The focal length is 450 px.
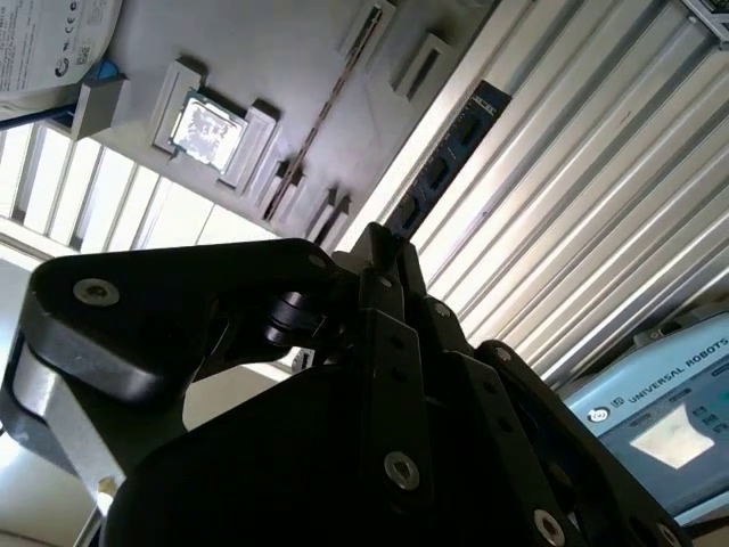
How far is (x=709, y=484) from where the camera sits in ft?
1.354

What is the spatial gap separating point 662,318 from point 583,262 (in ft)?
0.299

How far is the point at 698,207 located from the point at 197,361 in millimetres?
352

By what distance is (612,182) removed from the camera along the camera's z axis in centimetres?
29.8

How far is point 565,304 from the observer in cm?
34.8

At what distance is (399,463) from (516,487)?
0.062ft

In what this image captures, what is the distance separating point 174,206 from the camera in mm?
309

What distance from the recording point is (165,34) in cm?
25.0

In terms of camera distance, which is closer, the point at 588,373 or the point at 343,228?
the point at 343,228

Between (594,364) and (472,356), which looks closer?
(472,356)

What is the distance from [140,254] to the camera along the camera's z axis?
8.4 centimetres

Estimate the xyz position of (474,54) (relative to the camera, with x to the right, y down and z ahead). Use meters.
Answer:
(0.064, -0.127, 0.260)

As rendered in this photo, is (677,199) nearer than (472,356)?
No

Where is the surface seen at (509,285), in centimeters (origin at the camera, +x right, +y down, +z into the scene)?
(11.0, 1.0, 33.9)

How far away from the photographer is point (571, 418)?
103mm

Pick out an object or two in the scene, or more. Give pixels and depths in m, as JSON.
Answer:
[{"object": "ram", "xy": [330, 107], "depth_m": 0.270}]

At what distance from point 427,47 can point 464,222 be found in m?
0.120

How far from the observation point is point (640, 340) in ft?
1.105
